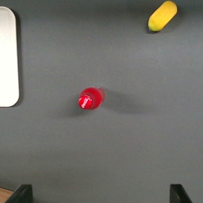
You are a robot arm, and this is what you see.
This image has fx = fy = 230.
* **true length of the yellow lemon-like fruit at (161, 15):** 3.4 inches
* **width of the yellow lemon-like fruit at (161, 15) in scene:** 1.8 inches
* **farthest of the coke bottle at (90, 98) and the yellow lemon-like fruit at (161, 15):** the yellow lemon-like fruit
